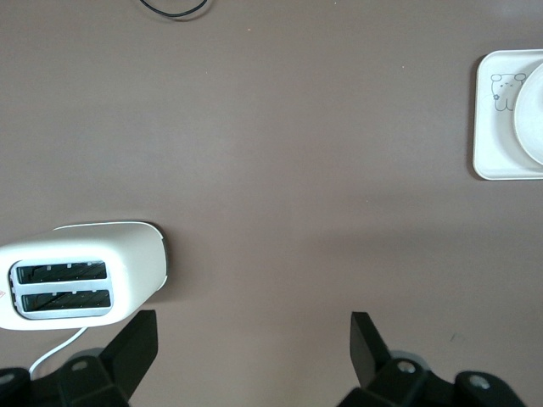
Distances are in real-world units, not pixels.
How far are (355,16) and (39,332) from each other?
2.745 ft

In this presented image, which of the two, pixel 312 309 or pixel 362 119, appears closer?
pixel 362 119

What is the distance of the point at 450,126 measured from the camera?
0.58m

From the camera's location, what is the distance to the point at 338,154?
1.948 ft

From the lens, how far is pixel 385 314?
0.62 metres

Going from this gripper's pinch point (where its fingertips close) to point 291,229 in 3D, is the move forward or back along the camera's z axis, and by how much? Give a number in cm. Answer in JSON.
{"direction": "forward", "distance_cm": 44.5}

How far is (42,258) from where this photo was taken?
1.528ft

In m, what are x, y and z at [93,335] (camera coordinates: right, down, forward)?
(-0.353, 0.251, 0.638)

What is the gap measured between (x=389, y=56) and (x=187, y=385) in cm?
72.6

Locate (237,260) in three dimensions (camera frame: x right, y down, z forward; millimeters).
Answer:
(-68, 101, 618)

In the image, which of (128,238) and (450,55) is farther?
(450,55)

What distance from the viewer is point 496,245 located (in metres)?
0.61

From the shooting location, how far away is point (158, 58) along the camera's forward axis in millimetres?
579

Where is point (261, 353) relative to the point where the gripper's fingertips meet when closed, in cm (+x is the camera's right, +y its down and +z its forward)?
(-1.4, 22.2, 47.3)

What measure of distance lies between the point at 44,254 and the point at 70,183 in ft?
0.61

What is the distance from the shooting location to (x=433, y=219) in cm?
60.4

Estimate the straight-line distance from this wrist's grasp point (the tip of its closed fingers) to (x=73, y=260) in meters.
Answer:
0.41

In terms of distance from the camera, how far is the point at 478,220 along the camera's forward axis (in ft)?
1.98

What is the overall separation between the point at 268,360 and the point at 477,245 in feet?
1.49

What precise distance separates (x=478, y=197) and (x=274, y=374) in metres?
0.51

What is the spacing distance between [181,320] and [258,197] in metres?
0.28

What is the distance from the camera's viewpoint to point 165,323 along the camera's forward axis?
0.63 meters

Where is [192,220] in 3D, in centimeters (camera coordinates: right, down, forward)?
(-15.2, 2.5, 61.0)

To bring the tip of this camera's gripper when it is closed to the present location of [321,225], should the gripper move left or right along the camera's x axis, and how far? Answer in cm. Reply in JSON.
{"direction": "right", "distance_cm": 9.7}

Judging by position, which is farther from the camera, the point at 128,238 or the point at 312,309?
the point at 312,309
